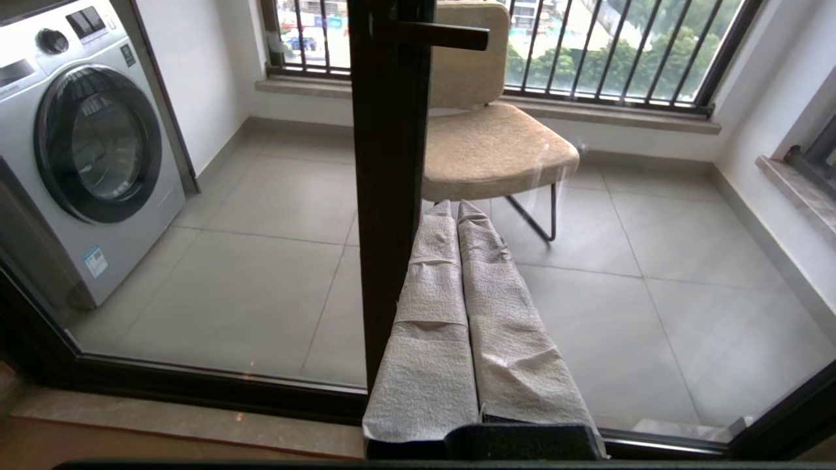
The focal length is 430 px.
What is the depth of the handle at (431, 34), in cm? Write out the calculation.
Real size ≈ 11.6 cm
Opposite edges: (373, 30), (488, 39)
Apparent size = √((488 - 373)² + (39 - 30)²) = 115 px
Depth = focal length × real size / apparent size = 430 × 11.6 / 115 = 43.4 cm
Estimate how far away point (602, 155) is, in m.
2.209
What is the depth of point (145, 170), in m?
1.491
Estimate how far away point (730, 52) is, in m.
1.943
